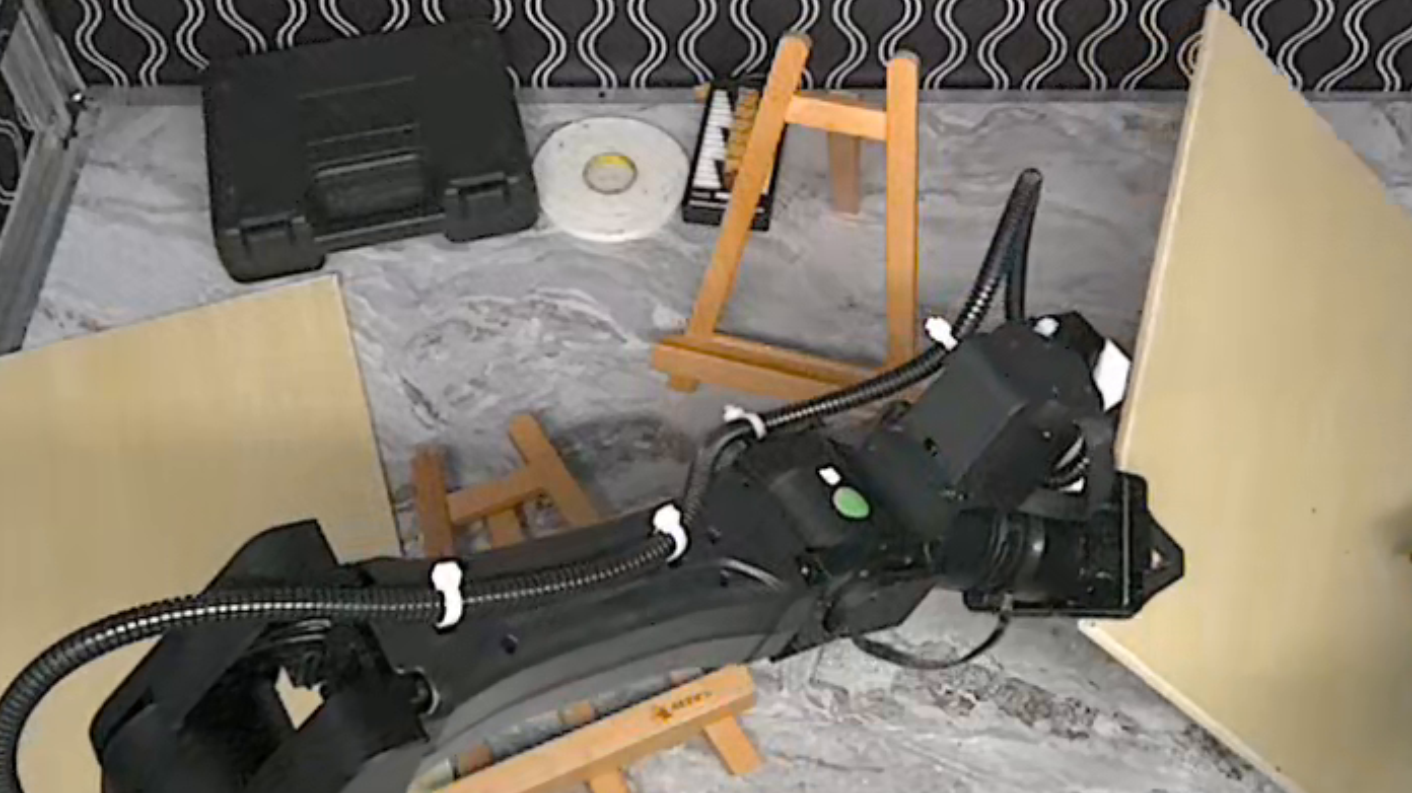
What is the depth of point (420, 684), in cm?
47.8
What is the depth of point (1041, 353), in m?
0.65
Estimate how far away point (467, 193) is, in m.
1.09
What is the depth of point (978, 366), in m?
0.62
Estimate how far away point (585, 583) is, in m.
0.53
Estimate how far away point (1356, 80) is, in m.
1.26
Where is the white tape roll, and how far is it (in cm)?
(599, 177), 117.3 cm
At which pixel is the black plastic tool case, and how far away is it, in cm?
(313, 151), 113.3 cm
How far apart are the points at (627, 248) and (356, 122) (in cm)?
23.4
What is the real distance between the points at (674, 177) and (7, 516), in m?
0.52
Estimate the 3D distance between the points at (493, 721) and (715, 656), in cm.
10.2
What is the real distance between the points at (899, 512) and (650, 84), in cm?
69.3
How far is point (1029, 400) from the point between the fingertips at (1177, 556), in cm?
23.0
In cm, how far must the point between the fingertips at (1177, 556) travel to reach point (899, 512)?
23.1
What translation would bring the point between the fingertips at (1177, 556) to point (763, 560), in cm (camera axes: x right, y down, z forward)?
-22.4, -4.0, -21.0
